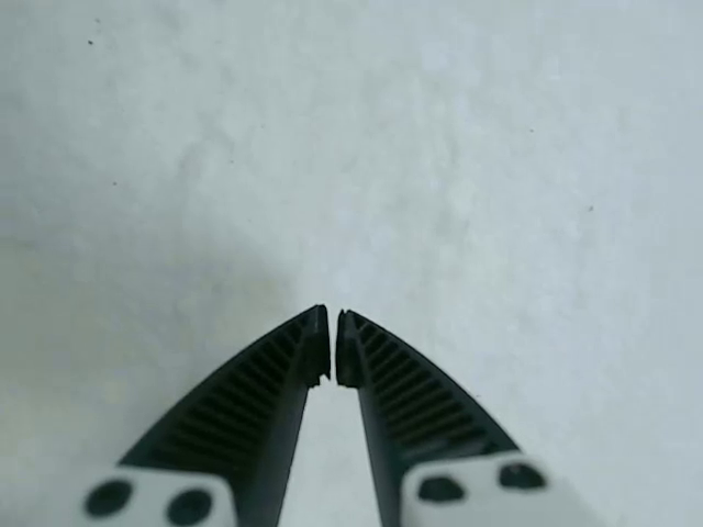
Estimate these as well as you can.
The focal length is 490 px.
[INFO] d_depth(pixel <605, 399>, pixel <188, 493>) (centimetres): 8.9
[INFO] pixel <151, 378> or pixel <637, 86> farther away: pixel <637, 86>
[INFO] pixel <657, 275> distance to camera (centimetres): 16.6
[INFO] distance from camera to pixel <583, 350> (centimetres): 16.2
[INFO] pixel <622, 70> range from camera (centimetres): 16.4
